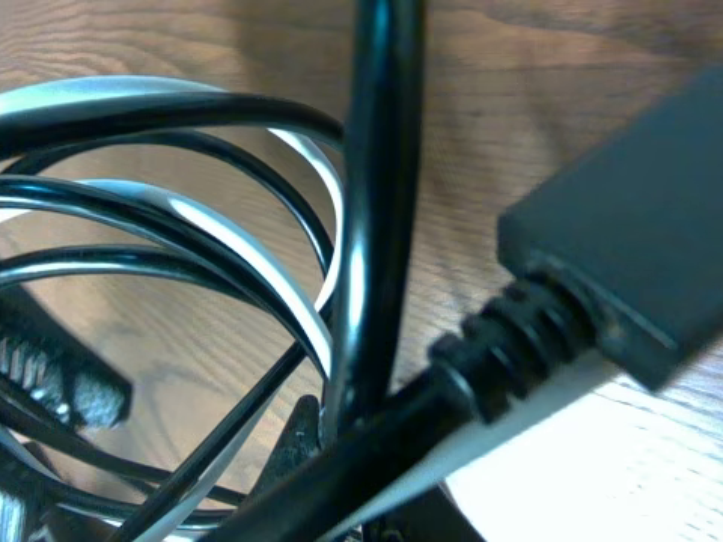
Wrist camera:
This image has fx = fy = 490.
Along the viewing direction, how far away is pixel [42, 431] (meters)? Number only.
0.143
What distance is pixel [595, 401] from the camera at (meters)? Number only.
0.154
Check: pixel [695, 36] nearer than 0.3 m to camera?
yep
